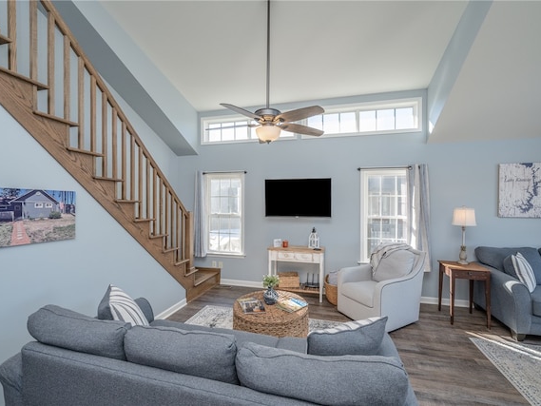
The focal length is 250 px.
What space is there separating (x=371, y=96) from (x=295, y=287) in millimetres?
3351

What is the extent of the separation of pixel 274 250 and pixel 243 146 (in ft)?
6.39

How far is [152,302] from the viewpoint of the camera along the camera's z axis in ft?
10.5

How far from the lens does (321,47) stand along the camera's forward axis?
9.93 ft

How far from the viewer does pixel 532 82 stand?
2670 millimetres

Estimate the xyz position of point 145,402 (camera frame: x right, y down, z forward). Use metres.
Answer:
(-0.55, 0.89, 1.14)

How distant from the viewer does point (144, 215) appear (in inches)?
166

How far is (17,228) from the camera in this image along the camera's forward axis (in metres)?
1.89

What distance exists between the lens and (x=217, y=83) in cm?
392

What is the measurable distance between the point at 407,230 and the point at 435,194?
2.26 ft

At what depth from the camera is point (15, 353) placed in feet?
6.23

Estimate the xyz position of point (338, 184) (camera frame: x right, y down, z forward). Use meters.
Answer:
(1.15, -0.30, 4.19)

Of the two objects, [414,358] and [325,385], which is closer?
[325,385]

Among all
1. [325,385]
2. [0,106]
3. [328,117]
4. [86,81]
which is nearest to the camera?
[325,385]

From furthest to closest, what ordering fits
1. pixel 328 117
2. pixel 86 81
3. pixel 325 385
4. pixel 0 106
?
pixel 328 117, pixel 86 81, pixel 0 106, pixel 325 385

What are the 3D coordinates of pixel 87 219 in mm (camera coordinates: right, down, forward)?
(-1716, 152, 2427)

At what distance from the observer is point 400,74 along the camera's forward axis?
3.49m

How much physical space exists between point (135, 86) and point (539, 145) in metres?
5.65

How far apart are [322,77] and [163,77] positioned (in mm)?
2409

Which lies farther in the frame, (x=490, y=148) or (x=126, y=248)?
(x=490, y=148)

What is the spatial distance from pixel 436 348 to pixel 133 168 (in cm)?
389

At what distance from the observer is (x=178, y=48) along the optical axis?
128 inches

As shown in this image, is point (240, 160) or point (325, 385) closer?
point (325, 385)
